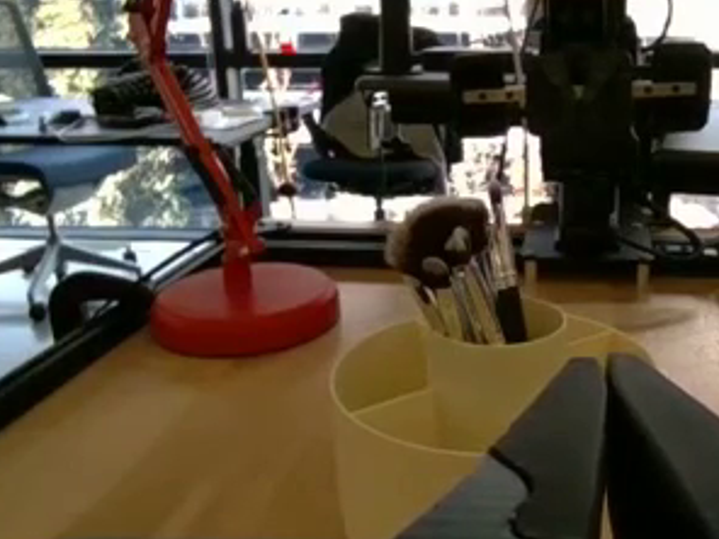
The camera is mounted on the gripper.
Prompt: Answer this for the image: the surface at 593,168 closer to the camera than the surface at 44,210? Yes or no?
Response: Yes

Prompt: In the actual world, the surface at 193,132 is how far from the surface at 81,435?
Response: Around 0.283m

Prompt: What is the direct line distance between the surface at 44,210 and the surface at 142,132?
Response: Around 1.191m

